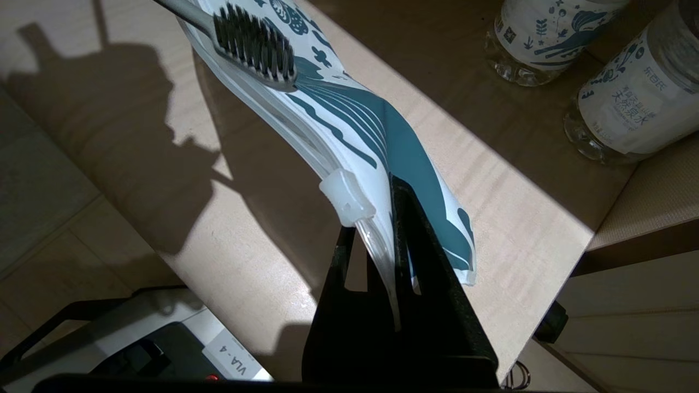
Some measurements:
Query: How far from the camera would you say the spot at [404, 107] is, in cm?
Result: 26.4
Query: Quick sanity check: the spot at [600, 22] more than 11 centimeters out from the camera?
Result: Yes.
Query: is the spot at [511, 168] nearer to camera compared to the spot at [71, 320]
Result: Yes.
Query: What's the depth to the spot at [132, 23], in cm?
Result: 27.2
